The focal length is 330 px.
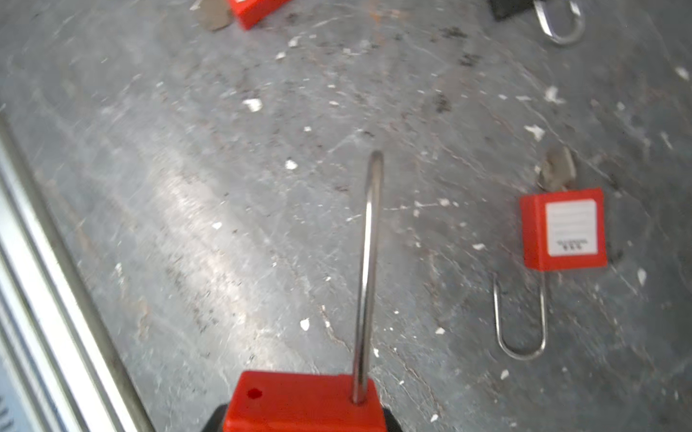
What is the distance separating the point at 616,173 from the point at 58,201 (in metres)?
0.414

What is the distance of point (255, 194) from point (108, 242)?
12.9 centimetres

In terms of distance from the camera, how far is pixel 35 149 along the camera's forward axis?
24.5 centimetres

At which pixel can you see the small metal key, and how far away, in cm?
[213, 10], 24.6 cm

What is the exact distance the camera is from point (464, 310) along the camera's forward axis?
24.0 centimetres

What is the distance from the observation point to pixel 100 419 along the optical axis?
0.238 m

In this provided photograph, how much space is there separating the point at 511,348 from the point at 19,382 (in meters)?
0.396

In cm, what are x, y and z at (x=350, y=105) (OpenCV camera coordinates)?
(0.1, -7.4, 24.4)

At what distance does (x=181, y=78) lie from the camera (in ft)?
0.804

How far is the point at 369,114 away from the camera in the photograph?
9.59 inches

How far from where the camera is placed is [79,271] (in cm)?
24.1

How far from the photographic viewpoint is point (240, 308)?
239 mm

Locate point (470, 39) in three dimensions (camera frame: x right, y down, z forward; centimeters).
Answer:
(8.2, -11.2, 24.5)

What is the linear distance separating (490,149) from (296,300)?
0.170 m

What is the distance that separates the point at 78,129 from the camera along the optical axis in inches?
9.63
